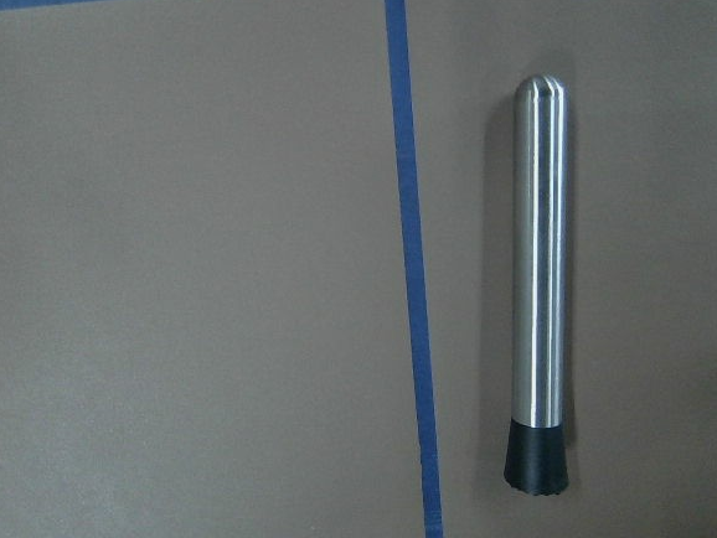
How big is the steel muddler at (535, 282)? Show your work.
True span ≈ 21.0 cm
Edges: (535, 76), (535, 495)
Apparent span = 495 - 76 = 419 px
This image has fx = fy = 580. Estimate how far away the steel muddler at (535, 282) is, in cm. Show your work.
Distance from the camera = focal length * true span / apparent span = 580 * 21.0 / 419 = 29.1 cm
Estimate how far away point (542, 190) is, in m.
0.279
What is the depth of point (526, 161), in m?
0.279
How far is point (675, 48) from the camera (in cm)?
28.6
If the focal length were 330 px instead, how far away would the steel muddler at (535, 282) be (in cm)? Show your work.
Distance from the camera = focal length * true span / apparent span = 330 * 21.0 / 419 = 16.5 cm
